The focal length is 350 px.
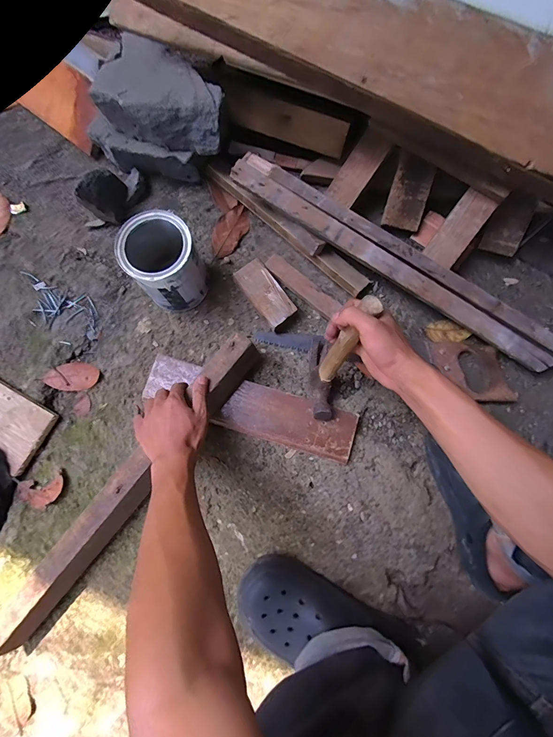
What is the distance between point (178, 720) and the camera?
7.59 inches

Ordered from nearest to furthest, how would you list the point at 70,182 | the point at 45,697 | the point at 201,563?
the point at 201,563, the point at 45,697, the point at 70,182

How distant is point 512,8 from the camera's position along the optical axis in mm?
482

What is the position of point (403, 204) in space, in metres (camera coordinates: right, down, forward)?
(0.215, -0.278, 0.593)

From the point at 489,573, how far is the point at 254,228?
0.663 m

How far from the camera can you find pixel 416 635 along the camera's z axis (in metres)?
0.546

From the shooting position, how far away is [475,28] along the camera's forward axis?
0.477m

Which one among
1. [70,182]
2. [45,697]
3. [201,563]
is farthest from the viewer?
[70,182]

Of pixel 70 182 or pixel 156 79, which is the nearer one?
pixel 156 79

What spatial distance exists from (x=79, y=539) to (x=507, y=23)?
92.5 cm

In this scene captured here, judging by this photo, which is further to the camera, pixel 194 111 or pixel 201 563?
pixel 194 111

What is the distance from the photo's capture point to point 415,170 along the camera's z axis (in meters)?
0.576

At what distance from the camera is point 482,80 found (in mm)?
491

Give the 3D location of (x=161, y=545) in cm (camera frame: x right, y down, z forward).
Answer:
(-9.7, 14.8, 29.3)

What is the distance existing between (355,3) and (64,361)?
0.700m

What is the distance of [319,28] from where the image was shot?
49.5 cm

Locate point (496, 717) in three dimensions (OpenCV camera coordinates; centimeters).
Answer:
(18.3, 29.1, 29.1)

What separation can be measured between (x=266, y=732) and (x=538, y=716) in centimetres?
23.4

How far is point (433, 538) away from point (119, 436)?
1.748 feet

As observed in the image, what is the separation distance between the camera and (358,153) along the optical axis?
1.852 feet

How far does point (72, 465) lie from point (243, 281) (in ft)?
1.361

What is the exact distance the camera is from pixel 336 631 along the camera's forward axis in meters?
0.435

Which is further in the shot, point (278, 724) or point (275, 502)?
point (275, 502)
